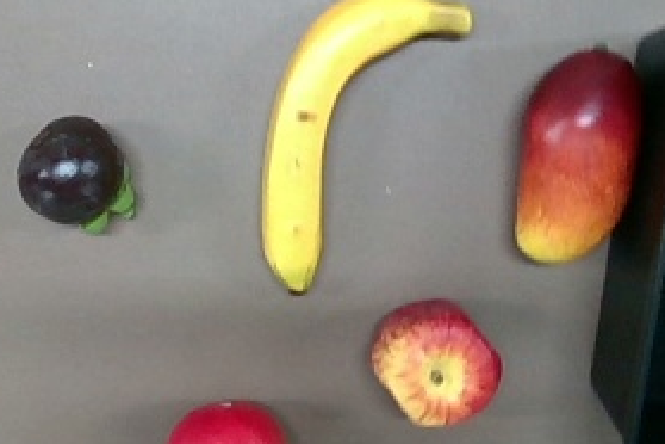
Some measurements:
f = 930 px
* **the dark purple fruit at (75, 175) measured width (metres):** 0.060
* **the apple at (434, 361) real width (metres):** 0.061
* **depth of the banana at (370, 25) (metres):** 0.513
